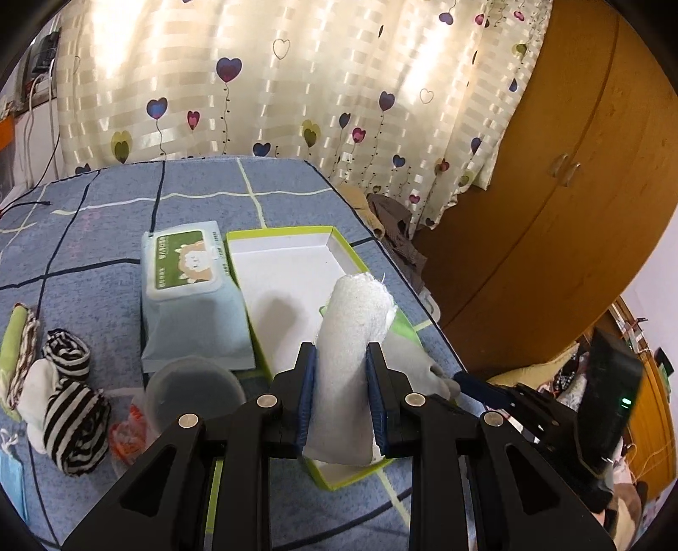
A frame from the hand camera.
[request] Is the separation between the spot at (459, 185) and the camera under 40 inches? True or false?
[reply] True.
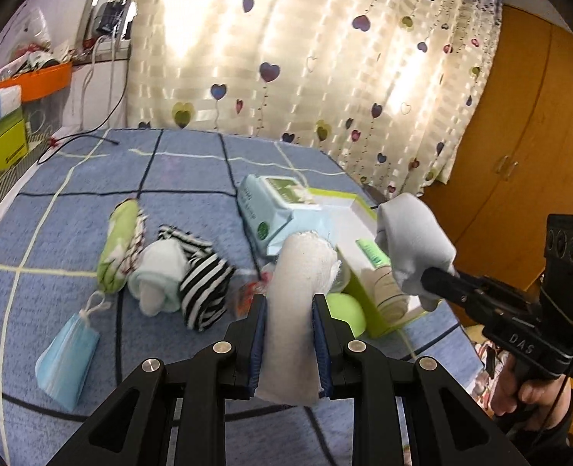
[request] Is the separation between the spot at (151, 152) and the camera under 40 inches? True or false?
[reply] True.
